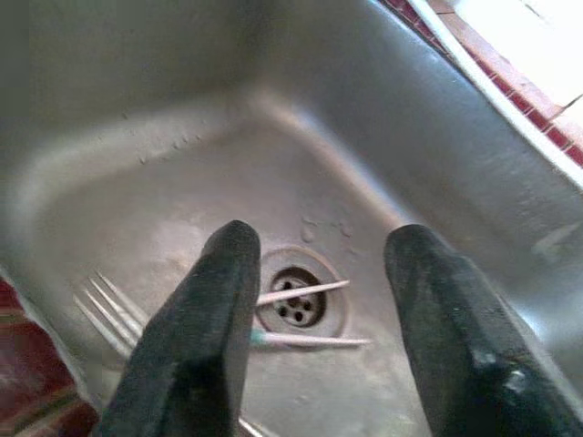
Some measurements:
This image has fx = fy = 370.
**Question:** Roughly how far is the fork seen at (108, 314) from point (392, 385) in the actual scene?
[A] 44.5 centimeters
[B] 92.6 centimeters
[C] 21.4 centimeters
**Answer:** C

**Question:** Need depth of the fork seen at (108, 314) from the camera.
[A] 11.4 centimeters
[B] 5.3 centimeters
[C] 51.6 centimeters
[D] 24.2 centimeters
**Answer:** D

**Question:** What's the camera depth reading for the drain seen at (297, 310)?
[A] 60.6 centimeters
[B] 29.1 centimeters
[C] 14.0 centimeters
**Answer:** B

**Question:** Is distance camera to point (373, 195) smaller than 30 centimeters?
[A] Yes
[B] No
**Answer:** B

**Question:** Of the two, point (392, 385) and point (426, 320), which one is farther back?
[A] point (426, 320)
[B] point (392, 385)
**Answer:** B

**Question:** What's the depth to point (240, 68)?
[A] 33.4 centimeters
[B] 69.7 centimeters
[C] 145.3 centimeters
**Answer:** A

